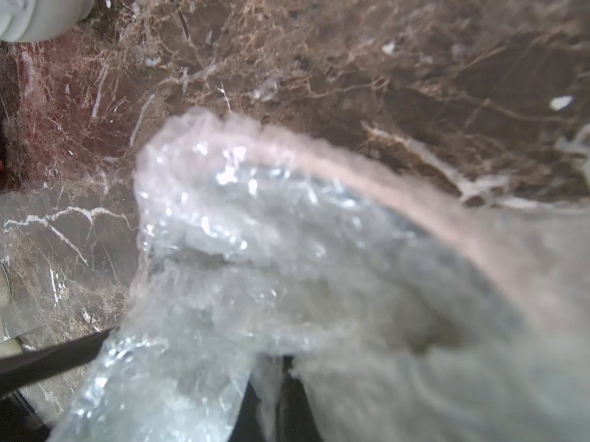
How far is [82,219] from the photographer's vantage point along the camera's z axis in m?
0.214

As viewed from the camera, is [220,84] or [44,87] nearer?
[220,84]

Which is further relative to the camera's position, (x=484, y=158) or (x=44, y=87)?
(x=44, y=87)

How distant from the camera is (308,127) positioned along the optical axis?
115mm

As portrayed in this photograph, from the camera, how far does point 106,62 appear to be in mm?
171

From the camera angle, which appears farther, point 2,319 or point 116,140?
point 2,319

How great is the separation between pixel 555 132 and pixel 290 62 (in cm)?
9.8

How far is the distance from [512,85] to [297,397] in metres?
0.112

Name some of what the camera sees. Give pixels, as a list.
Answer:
- bowl (363,172)

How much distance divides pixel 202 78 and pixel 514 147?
144mm

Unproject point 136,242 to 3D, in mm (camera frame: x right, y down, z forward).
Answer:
(-123, 16, 182)

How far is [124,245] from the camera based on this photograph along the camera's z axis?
190 millimetres

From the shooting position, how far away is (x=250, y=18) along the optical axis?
11.9 centimetres

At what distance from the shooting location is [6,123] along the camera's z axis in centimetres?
26.3

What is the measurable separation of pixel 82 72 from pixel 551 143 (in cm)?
28.5

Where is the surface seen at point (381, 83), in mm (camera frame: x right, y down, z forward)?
(34, -50, 100)

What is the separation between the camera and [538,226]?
0.289 feet

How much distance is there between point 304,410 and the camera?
0.215 feet
